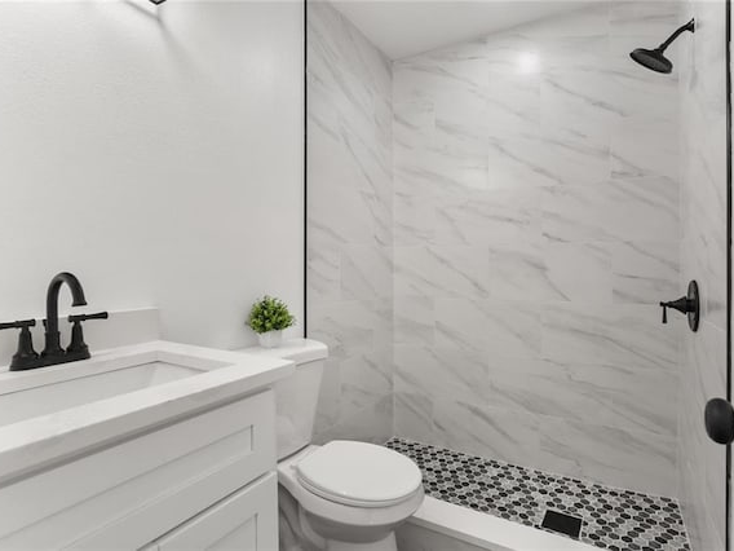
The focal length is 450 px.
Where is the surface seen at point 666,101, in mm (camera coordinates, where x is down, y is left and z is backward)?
(-781, -1346, -1996)

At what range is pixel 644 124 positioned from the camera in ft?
6.69

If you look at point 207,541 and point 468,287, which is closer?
point 207,541

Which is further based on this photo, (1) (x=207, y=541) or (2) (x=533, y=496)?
(2) (x=533, y=496)

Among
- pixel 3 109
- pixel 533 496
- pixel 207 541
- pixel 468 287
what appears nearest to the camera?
pixel 207 541

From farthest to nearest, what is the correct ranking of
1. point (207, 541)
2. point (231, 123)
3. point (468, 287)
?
point (468, 287) → point (231, 123) → point (207, 541)

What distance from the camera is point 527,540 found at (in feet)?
4.96

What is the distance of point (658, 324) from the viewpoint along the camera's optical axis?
2026 mm

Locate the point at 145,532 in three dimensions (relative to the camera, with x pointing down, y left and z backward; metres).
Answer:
(0.46, 0.40, -0.81)

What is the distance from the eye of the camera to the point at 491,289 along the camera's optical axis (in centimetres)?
242

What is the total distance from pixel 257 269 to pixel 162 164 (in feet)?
1.79

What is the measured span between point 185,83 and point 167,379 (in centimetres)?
99

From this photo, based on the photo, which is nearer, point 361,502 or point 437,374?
point 361,502

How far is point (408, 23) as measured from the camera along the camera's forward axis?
2328 millimetres

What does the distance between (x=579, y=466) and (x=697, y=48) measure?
72.6 inches

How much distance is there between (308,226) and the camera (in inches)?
82.6

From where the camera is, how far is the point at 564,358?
2.24m

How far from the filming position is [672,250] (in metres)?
1.99

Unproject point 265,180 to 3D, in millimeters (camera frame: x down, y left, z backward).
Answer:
(-395, 421, -1876)

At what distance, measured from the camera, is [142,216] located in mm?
1415

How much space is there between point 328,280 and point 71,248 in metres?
1.16

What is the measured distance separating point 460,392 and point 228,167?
67.4 inches

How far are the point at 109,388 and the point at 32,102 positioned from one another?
29.8 inches
